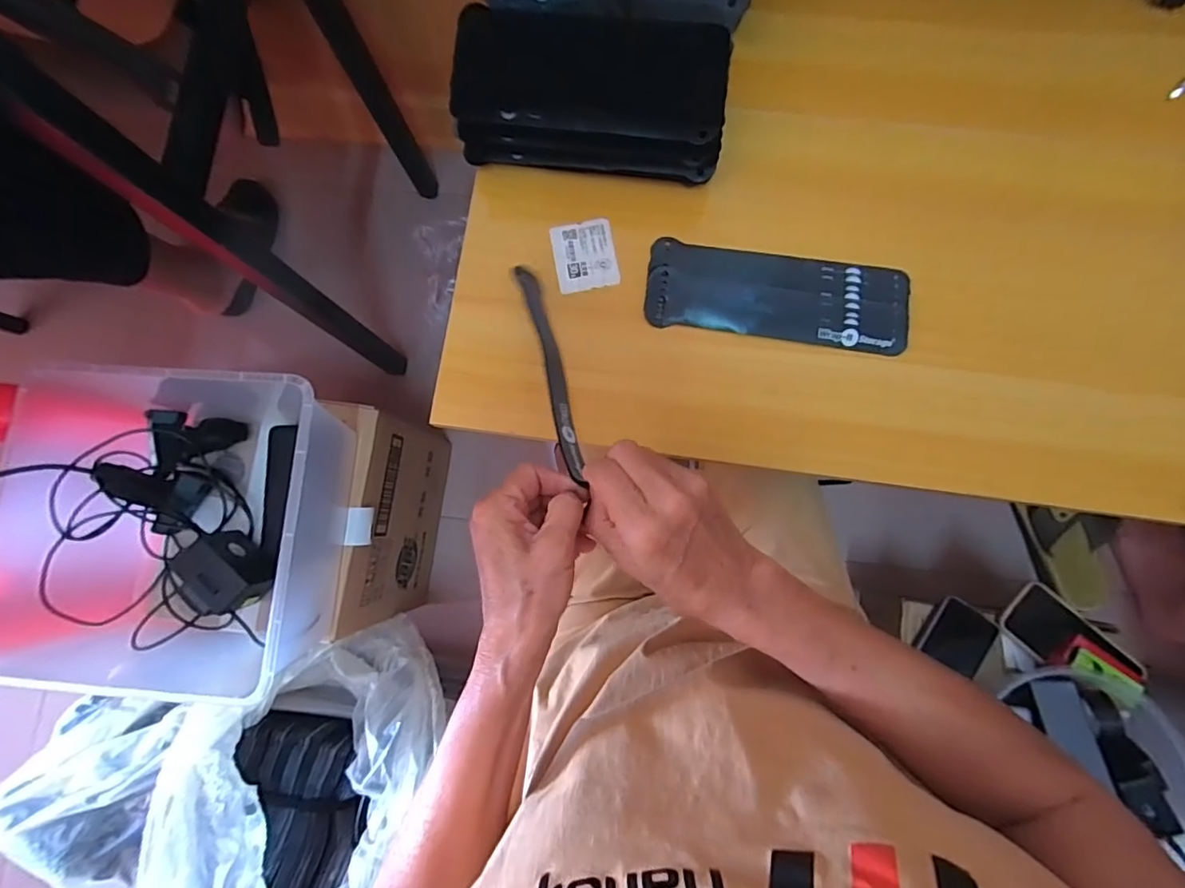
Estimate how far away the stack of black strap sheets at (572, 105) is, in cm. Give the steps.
Opposite edges: (451, 77), (726, 102)
Actual span ≈ 21.5 cm
Apparent span = sqrt((726 - 451)^2 + (102 - 77)^2) = 276 px
Focal length ≈ 520 px
Depth = focal length * actual span / apparent span = 520 * 21.5 / 276 = 40.5 cm
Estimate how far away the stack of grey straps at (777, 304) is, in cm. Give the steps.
Opposite edges: (645, 282), (909, 314)
Actual span ≈ 20.8 cm
Apparent span = sqrt((909 - 645)^2 + (314 - 282)^2) = 266 px
Depth = focal length * actual span / apparent span = 520 * 20.8 / 266 = 40.7 cm
